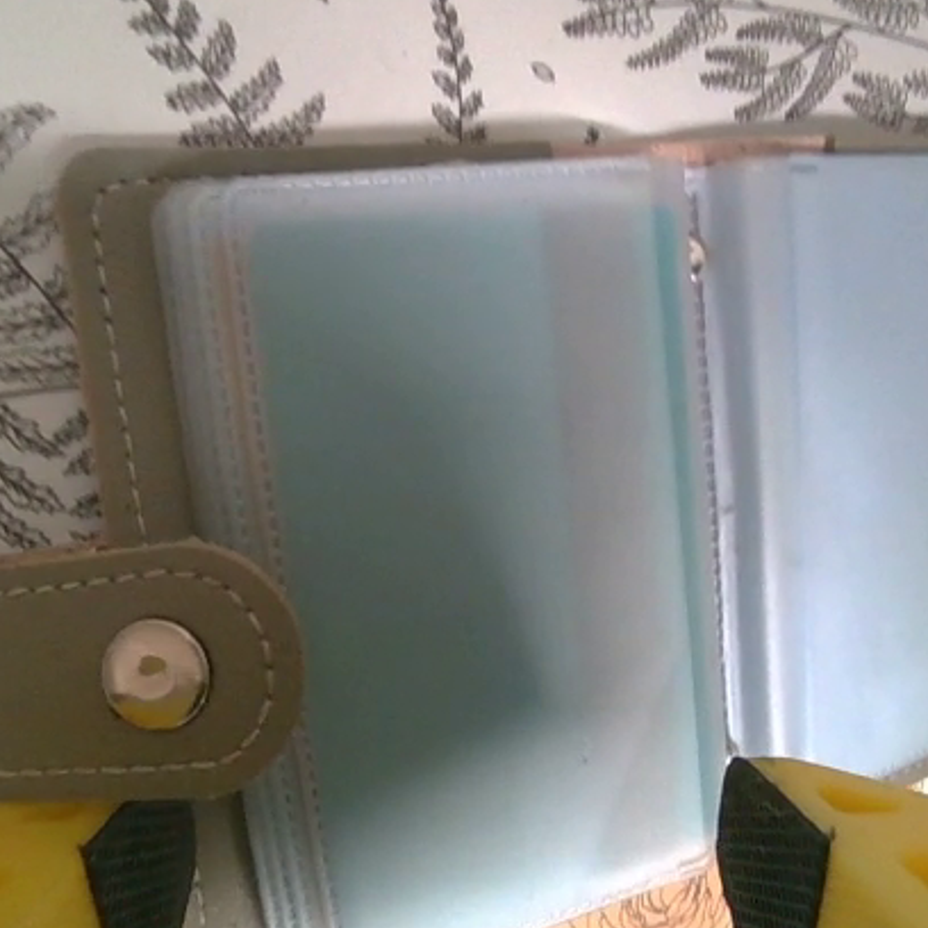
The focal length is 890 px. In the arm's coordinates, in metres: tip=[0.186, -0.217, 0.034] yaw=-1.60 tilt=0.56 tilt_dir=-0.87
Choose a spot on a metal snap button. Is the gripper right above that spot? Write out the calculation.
Metal snap button: pixel (155, 667)
Going straight down, the gripper lands at: (415, 761)
Offset right in the picture ≈ -0.031 m
Offset up in the picture ≈ 0.020 m
Picture right, in the arm's axes = (cos(yaw), sin(yaw)) = (cos(-1.60), sin(-1.60)) = (-0.029, -1.000)
Picture up, in the arm's axes = (-sin(yaw), cos(yaw)) = (1.000, -0.029)
Move = offset right * picture right + offset up * picture up = -0.031 * (-0.029, -1.000) + 0.020 * (1.000, -0.029) = (0.021, 0.030) m
Target = tip + move = (0.186, -0.217) + (0.021, 0.030) = (0.207, -0.187) m
Length of the move = sqrt(0.021^2 + 0.030^2) = 0.037 m
Lined up (within 0.02 m)? 0.037 >= 0.02, so no
